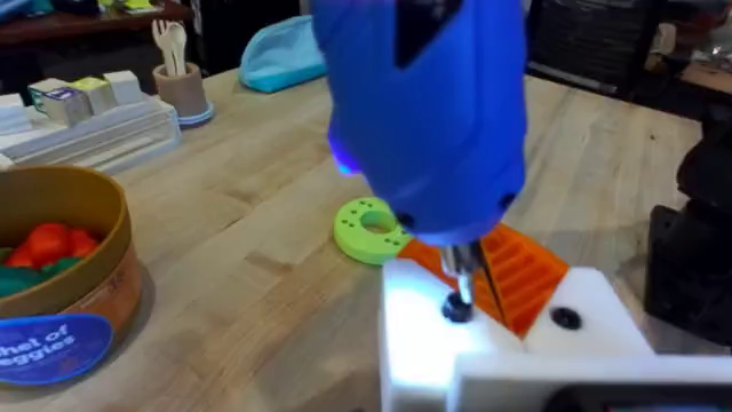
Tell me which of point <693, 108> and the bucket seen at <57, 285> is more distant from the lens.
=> Point <693, 108>
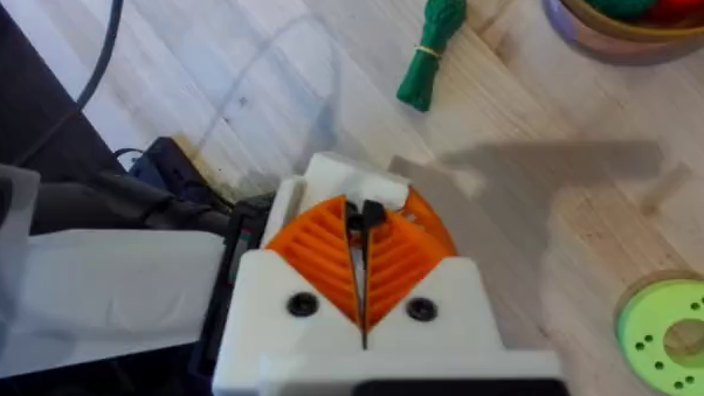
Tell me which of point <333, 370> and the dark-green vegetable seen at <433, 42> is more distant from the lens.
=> The dark-green vegetable seen at <433, 42>
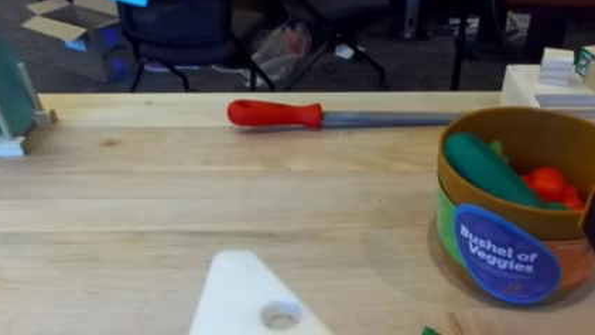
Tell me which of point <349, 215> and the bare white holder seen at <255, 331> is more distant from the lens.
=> Point <349, 215>
